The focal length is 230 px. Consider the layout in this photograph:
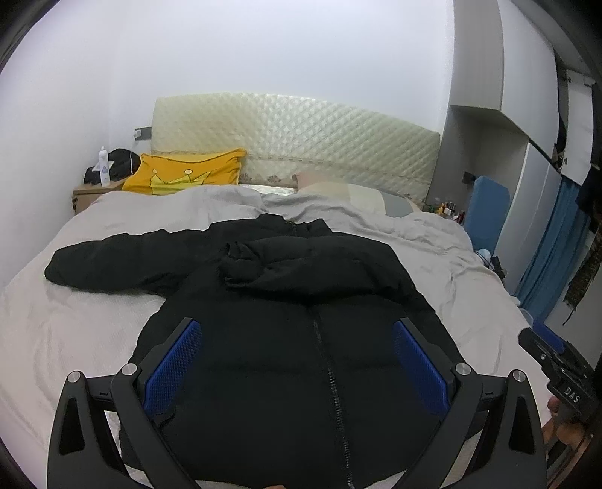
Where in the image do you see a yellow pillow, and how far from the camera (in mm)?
(184, 173), 1026 mm

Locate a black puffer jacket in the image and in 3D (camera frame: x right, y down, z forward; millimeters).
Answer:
[286, 338], at (-17, 129, 332)

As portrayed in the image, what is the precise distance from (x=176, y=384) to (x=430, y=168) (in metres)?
1.602

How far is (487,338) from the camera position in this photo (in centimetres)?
42.1

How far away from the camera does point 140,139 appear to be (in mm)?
1161

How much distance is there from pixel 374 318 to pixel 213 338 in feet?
0.942

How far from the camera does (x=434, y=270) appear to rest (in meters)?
0.674

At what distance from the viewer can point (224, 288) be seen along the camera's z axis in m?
0.427

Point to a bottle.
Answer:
[103, 167]

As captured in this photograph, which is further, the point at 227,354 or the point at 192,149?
the point at 192,149

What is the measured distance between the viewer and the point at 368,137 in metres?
1.159

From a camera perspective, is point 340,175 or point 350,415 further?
point 340,175

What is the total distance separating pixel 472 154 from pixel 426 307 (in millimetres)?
1472

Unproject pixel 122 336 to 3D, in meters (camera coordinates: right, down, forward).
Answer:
(-0.325, 0.155, 0.320)

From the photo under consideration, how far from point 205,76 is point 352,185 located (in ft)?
3.565

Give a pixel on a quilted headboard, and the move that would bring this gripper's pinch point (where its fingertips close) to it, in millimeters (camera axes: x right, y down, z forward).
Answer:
(301, 139), offset (21, -660, 1040)

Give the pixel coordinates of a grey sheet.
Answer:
(75,331)

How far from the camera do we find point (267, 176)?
4.110ft

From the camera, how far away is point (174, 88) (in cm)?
101.2

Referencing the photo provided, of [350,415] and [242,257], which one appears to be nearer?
[350,415]

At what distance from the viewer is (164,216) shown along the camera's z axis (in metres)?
0.667

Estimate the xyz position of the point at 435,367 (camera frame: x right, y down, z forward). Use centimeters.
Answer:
(5.3, 4.4, 7.0)

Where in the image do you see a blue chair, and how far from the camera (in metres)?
[485,210], 0.946 metres
